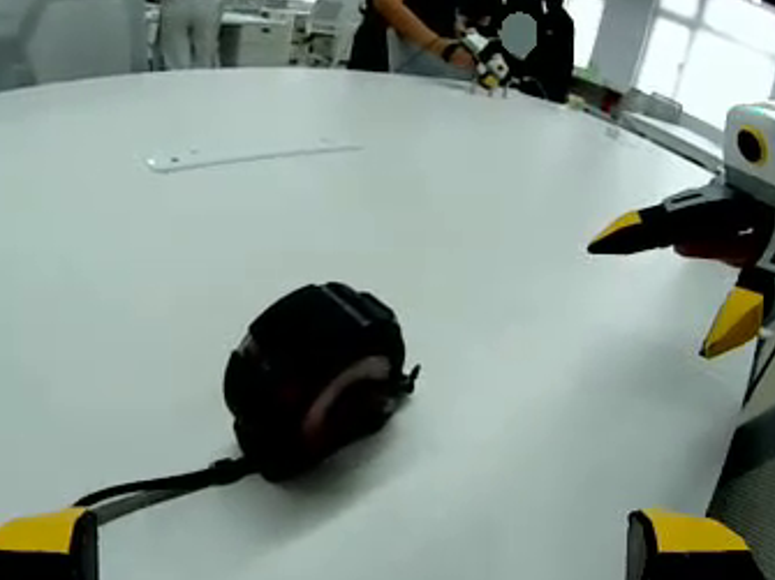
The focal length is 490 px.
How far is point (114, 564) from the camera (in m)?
0.160
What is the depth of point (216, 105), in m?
0.757
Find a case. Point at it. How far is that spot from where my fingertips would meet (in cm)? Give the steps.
Where the fingertips would meet: pixel (397, 523), depth ≈ 11.6 cm
Case: pixel (318, 377), depth ≈ 19.1 cm
Forward = object depth − fingertip depth = 19.1 − 11.6 = 7.5 cm
Right of the fingertips ≈ -2.9 cm
Down from the fingertips ≈ -2.6 cm
Total distance = √(forward² + right² + down²) = √(7.5² + (-2.9)² + (-2.6)²) = 8.5 cm
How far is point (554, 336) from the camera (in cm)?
37.6
